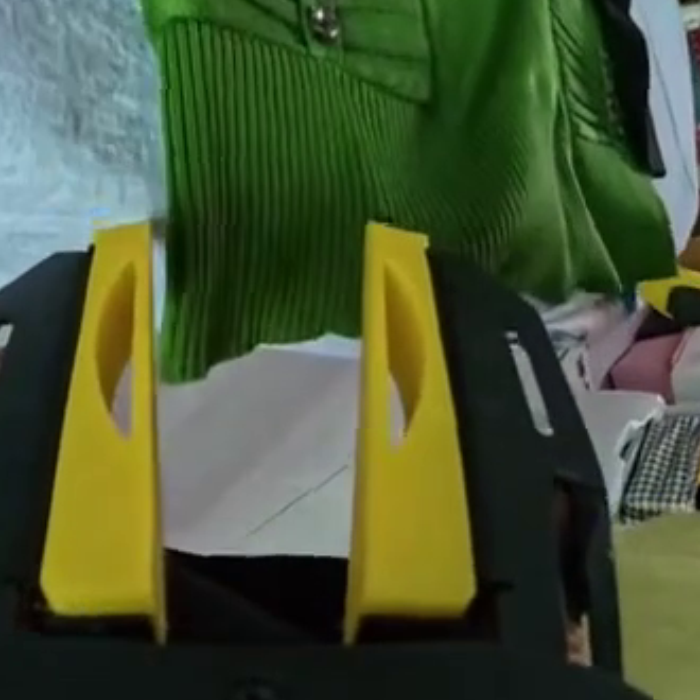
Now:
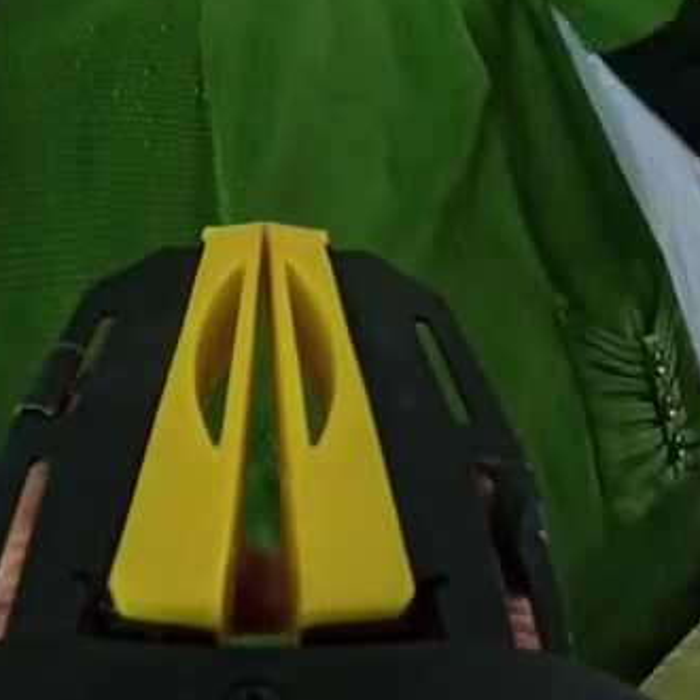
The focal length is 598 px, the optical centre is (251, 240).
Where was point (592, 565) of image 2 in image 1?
[589, 183]
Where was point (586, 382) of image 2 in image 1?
[583, 62]
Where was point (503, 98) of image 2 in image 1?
out of view
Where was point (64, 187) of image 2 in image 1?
out of view
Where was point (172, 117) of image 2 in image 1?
out of view
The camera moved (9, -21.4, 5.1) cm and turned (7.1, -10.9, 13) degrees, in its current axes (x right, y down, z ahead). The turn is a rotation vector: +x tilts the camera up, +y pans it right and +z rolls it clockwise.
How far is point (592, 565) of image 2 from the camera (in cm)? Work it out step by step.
Match in image 1: (589, 183)
Lens distortion: too large to triangulate
Depth ≈ 24.8 cm
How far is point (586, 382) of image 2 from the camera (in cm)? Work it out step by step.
Match in image 1: (583, 62)
Lens distortion: too large to triangulate
Depth ≈ 28.8 cm
